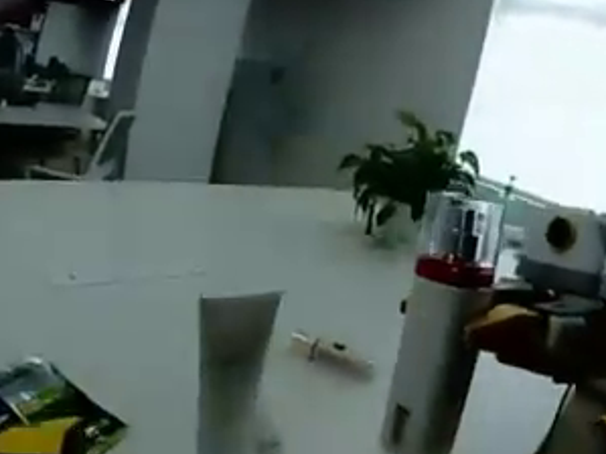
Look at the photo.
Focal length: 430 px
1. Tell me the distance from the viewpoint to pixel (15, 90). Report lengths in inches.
Approx. 112.8 inches
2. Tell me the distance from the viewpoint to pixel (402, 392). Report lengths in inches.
Approx. 8.7 inches
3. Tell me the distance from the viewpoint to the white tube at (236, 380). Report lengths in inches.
Approx. 10.9 inches
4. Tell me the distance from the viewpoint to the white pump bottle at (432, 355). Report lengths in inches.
Approx. 8.4 inches
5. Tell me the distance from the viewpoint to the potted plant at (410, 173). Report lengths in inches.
Approx. 42.1 inches
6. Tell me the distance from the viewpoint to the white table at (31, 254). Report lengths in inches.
Approx. 24.4 inches
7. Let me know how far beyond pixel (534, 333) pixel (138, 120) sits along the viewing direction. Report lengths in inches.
Approx. 102.2 inches
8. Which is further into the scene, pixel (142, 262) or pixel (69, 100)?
Pixel (69, 100)
